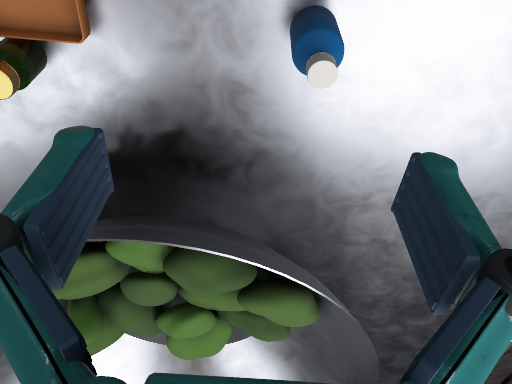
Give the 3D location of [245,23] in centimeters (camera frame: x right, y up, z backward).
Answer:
(-1.3, 21.5, -52.3)

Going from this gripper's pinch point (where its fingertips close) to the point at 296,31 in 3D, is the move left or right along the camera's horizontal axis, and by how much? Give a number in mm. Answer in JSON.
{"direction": "right", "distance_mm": 47}

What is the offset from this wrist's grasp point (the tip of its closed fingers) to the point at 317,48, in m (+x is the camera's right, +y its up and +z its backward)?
(0.066, 0.147, -0.304)

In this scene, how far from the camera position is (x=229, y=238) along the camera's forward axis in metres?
0.584

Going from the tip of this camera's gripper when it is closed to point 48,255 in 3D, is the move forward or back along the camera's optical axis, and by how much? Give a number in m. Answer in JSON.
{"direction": "back", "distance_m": 0.037}

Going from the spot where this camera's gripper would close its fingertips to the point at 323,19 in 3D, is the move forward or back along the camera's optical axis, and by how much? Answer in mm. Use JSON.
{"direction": "forward", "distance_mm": 329}

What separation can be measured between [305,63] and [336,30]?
0.052m

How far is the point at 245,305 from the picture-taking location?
2.361 ft

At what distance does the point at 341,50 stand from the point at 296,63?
5.2 cm

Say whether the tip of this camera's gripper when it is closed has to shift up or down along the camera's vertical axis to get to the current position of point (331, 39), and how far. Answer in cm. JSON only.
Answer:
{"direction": "up", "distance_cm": 15.8}

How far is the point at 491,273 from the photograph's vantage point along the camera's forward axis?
0.304 feet

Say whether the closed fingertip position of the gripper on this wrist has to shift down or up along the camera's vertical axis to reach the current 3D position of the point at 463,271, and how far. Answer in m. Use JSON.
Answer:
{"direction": "down", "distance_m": 0.027}

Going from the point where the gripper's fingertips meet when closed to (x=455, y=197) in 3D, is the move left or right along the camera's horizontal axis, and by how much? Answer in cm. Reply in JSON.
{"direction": "right", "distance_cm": 5.4}

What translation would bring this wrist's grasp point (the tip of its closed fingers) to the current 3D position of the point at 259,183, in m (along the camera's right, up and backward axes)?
(0.006, 0.007, -0.564)

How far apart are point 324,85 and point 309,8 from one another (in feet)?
0.412

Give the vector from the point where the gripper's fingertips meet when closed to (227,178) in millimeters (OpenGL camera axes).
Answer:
(-48, 15, -558)

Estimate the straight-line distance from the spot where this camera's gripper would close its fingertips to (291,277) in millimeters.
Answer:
428

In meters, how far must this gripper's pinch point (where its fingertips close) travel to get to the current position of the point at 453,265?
0.065

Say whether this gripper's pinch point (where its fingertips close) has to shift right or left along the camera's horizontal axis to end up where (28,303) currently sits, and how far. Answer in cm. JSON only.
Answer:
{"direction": "left", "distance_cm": 4.4}

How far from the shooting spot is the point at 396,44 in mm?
535
